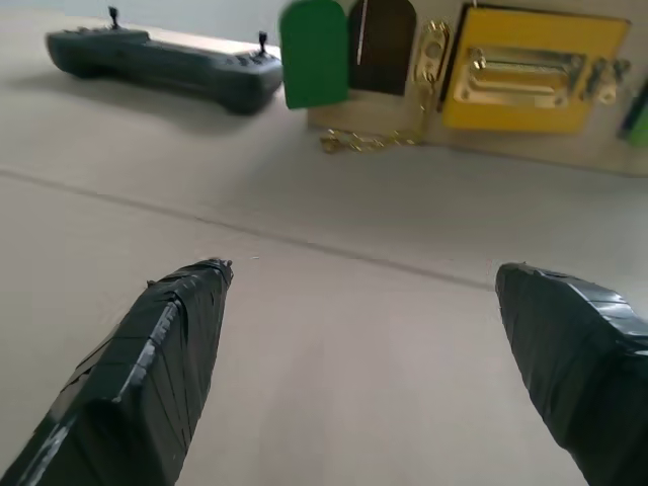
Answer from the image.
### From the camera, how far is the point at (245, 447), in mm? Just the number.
119

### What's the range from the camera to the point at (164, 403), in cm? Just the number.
6.2

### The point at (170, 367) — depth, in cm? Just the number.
6.5

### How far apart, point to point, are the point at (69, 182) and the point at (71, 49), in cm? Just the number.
19.7

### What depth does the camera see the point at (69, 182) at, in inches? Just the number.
9.3

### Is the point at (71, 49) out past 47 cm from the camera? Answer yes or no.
no

